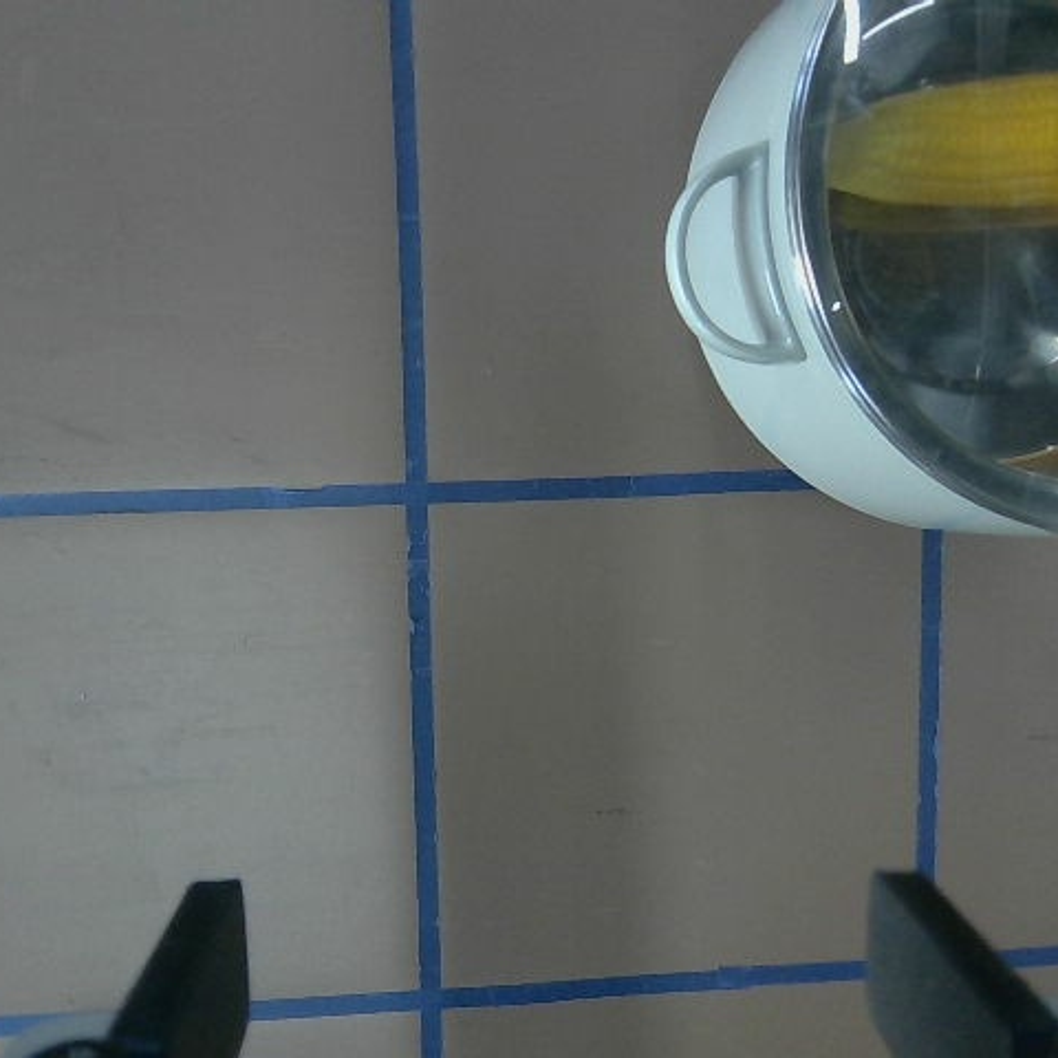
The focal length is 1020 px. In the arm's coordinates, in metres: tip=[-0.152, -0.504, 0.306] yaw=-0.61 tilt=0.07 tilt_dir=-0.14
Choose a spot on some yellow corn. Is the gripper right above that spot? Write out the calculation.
Yellow corn: pixel (999, 142)
Going straight down, the gripper lands at: (455, 609)
Offset right in the picture ≈ 0.197 m
Offset up in the picture ≈ 0.181 m
Picture right, in the arm's axes = (cos(yaw), sin(yaw)) = (cos(-0.61), sin(-0.61)) = (0.820, -0.573)
Picture up, in the arm's axes = (-sin(yaw), cos(yaw)) = (0.573, 0.820)
Move = offset right × picture right + offset up × picture up = 0.197 × (0.820, -0.573) + 0.181 × (0.573, 0.820) = (0.265, 0.036) m
Goal = tip + move = (-0.152, -0.504) + (0.265, 0.036) = (0.113, -0.468) m
Length of the move = √(0.265² + 0.036²) = 0.267 m
Lined up (within 0.02 m)? 0.267 ≥ 0.02, so no
